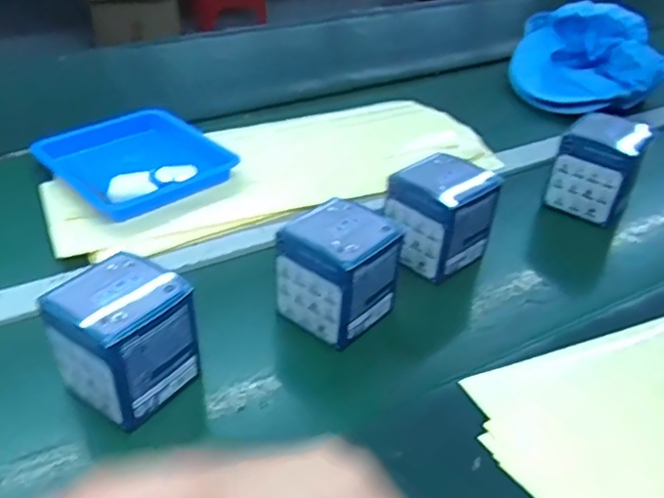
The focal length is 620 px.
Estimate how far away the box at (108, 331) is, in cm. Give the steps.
Endpoints: (89, 267), (166, 402)
Actual span ~ 12.0 cm
Apparent span = sqrt((166 - 89)**2 + (402 - 267)**2) = 155 px
Distance = focal length * actual span / apparent span = 620 * 12.0 / 155 = 48.0 cm
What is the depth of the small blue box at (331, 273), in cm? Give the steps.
Endpoints: (339, 198), (339, 348)
Actual span ~ 13.4 cm
Apparent span = 348 - 198 = 150 px
Distance = focal length * actual span / apparent span = 620 * 13.4 / 150 = 55.4 cm
